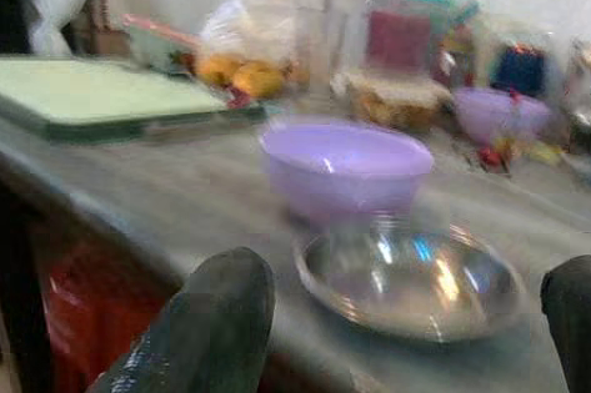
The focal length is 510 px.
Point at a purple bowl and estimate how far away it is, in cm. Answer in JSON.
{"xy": [365, 177], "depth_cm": 35.8}
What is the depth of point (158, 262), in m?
0.361
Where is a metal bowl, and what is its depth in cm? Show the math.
Location: (399, 277)
Opposite edges: (296, 263), (521, 295)
Apparent span = √((521 − 296)² + (295 − 263)²) = 227 px
True span ≈ 13.9 cm
Depth = focal length × true span ÷ apparent span = 510 × 13.9 ÷ 227 = 31.2 cm
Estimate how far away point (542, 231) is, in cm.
47.8
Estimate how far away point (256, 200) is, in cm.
45.4
